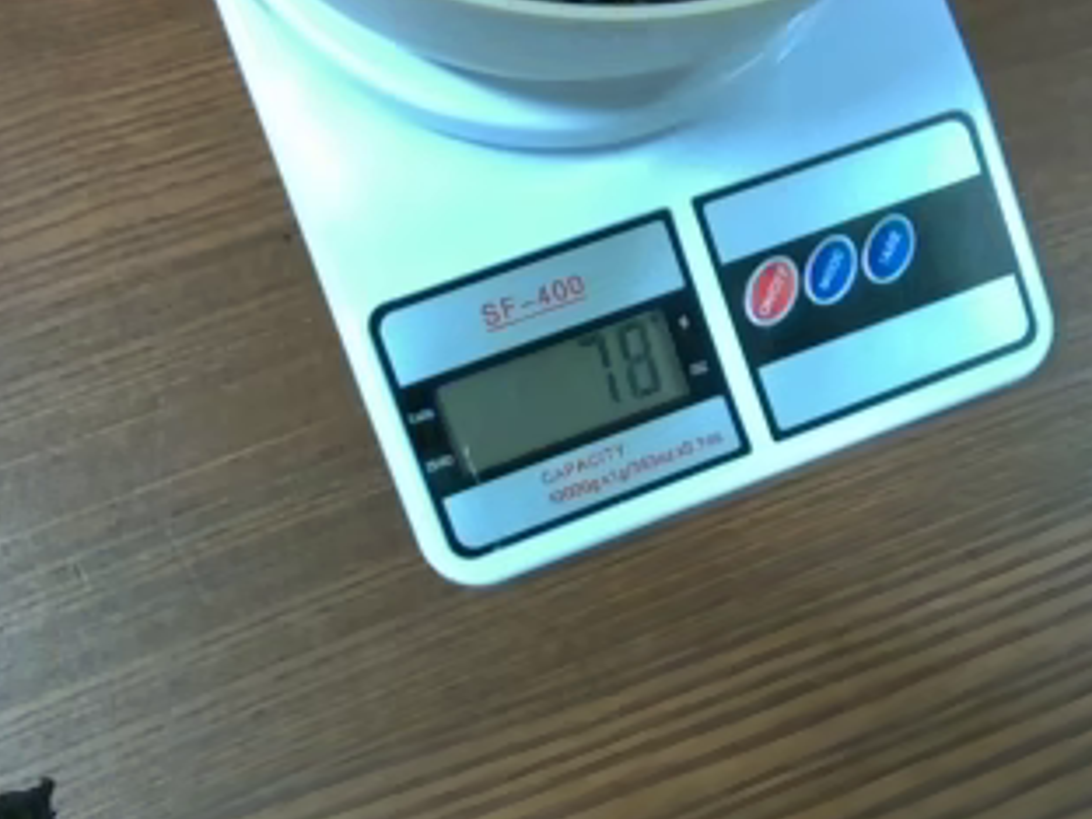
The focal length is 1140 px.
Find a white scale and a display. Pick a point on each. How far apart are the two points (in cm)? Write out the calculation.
White scale: pixel (645, 316), depth ~ 24.2 cm
Display: pixel (600, 376), depth ~ 24.1 cm
Difference in the image plane ~ 1.6 cm
Depth difference = 24.2 - 24.1 = 0.1 cm
Total distance = sqrt(difference in the image plane**2 + depth difference**2) = sqrt(1.6**2 + 0.1**2) = 1.6 cm
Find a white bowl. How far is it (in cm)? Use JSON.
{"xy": [638, 36], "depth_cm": 17.1}
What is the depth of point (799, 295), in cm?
24.8
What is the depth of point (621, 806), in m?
0.254
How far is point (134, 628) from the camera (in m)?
0.242
